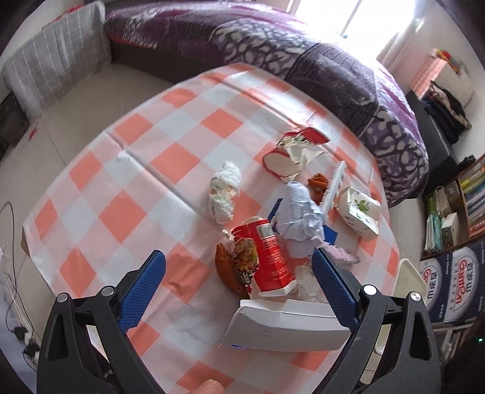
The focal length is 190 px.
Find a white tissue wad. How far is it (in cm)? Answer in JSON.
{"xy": [223, 194], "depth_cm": 22.8}
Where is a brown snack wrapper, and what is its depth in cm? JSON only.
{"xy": [232, 267], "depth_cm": 19.9}
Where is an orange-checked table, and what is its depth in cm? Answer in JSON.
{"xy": [136, 170], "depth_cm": 24.3}
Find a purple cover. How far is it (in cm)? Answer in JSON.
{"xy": [273, 48], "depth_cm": 39.3}
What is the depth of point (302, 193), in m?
0.21
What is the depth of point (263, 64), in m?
0.43
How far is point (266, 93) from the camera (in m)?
0.36
